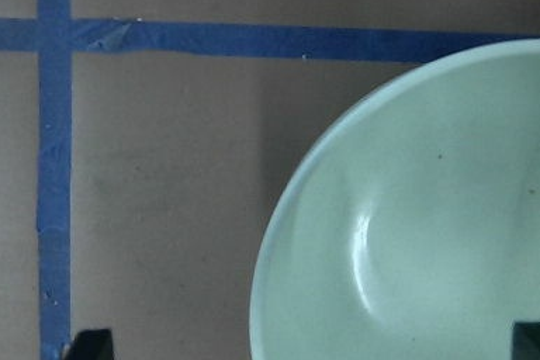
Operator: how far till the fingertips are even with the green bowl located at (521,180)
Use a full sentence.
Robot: Ignoring sideways offset, the green bowl located at (521,180) is ahead of the fingertips along the gripper's pointing direction by 4.7 cm.
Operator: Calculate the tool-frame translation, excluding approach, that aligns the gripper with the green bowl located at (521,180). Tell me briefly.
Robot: Move 6.9 cm to the right and 2.9 cm up.
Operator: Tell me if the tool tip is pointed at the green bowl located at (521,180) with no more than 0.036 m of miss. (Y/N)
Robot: N
